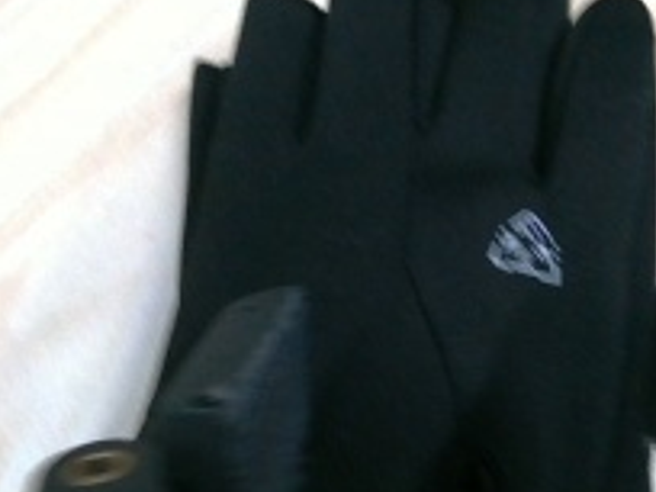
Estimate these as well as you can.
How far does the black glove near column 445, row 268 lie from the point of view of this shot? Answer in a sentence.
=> The range from the camera to the black glove near column 445, row 268 is 5.4 inches.
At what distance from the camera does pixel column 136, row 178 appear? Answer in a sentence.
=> The depth at pixel column 136, row 178 is 6.9 inches.
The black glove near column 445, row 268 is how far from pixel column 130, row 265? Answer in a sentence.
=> The actual distance between pixel column 130, row 265 and the black glove near column 445, row 268 is close to 2.9 inches.
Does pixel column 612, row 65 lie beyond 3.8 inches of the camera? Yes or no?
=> yes
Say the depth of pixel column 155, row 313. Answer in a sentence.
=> Judging by eye, pixel column 155, row 313 is 6.3 inches from the camera.
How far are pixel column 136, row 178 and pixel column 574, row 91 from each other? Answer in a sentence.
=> The distance of pixel column 136, row 178 from pixel column 574, row 91 is about 4.1 inches.
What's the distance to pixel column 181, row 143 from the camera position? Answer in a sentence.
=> The image puts pixel column 181, row 143 at a depth of 7.1 inches.
